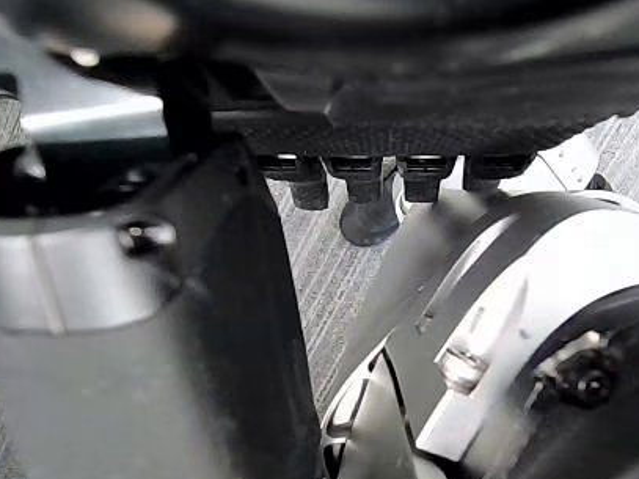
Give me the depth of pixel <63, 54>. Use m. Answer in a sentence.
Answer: That's 0.054m.
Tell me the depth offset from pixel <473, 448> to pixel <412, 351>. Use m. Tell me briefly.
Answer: By about 0.029m.
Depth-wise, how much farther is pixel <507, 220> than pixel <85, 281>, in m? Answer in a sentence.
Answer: Pixel <507, 220> is 0.065m farther back.
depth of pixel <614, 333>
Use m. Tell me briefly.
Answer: 0.070m or so.
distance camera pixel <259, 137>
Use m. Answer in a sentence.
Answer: I'd say 0.086m.
